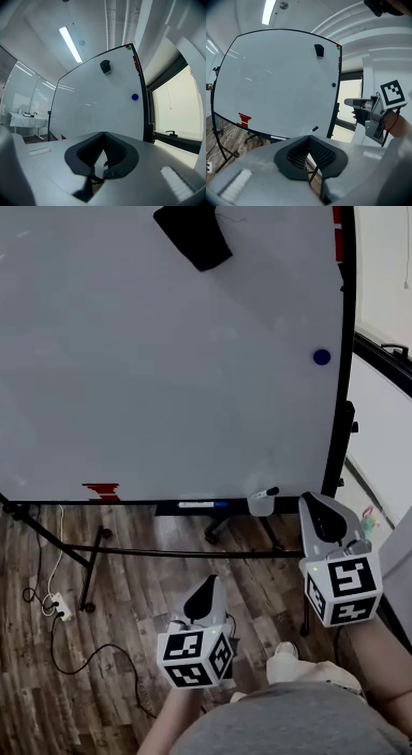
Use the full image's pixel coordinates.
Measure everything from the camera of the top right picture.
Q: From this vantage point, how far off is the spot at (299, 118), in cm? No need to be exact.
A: 38 cm
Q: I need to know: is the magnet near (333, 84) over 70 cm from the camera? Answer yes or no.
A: no
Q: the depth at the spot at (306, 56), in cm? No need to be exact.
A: 37 cm
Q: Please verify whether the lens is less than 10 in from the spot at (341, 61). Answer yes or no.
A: no
